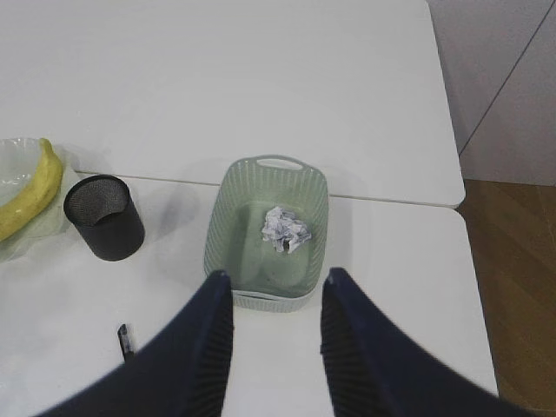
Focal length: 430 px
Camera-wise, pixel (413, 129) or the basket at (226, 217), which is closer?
the basket at (226, 217)
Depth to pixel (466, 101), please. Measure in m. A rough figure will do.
1.28 m
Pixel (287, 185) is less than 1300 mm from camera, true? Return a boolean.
true
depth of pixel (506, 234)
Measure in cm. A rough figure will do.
145 cm
